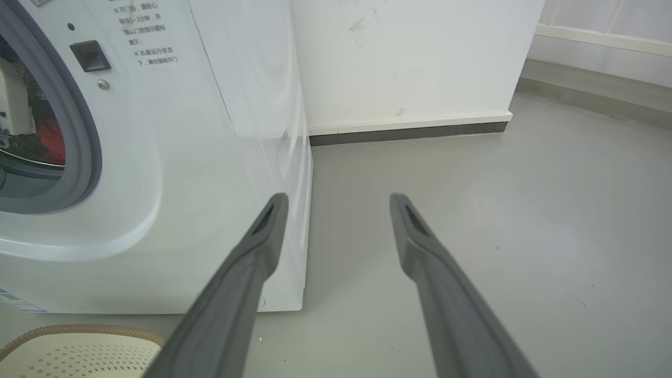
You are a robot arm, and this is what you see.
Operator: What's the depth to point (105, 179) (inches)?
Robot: About 11.2 in.
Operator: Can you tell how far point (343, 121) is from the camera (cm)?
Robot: I'd say 87.6 cm.
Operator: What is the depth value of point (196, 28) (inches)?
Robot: Maybe 6.8 in.
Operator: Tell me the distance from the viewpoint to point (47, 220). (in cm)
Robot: 33.3 cm or so.
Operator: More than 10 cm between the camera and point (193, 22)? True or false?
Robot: True
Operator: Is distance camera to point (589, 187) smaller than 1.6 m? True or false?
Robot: True
